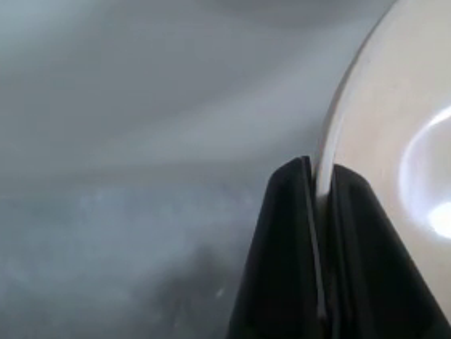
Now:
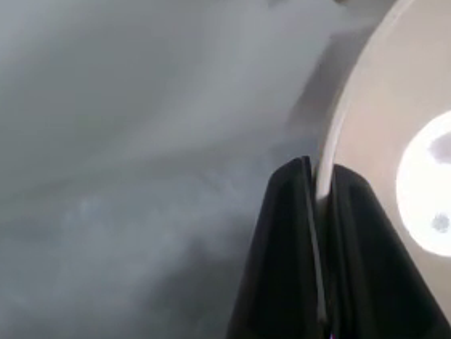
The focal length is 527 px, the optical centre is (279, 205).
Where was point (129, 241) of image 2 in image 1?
[138, 234]
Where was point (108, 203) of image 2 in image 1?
[123, 192]
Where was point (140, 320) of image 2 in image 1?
[136, 315]
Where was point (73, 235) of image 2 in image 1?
[83, 219]
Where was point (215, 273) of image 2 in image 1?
[219, 280]
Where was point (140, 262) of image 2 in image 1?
[146, 257]
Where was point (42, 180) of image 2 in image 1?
[68, 165]
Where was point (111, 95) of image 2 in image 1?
[163, 98]
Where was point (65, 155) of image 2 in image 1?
[98, 145]
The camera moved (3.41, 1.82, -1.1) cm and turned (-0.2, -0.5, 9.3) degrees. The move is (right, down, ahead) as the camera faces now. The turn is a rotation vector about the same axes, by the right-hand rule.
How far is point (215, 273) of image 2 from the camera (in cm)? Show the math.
In image 1: (219, 280)
Lens distortion: small
Corrected for the turn = (219, 280) rotated by (0.2, 0.5, -9.3) degrees = (236, 286)
Shift in x = 236 − 215 = 21 px
Pixels from centre = 236 − 279 = -43 px
Depth = (focal length × move right − pixels from centre × move ahead) / shift = (527 × 3.41 − (-43) × (-1.1)) / 21 = (1797.07 − 47.3) / 21 = 1749.77 / 21 = 83.3 cm
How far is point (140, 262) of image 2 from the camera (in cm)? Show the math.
In image 1: (146, 257)
Lens distortion: small
Corrected for the turn = (146, 257) rotated by (0.2, 0.5, -9.3) degrees = (161, 275)
Shift in x = 161 − 140 = 21 px
Pixels from centre = 161 − 279 = -118 px
Depth = (focal length × move right − pixels from centre × move ahead) / shift = (527 × 3.41 − (-118) × (-1.1)) / 21 = (1797.07 − 129.8) / 21 = 1667.27 / 21 = 79.4 cm
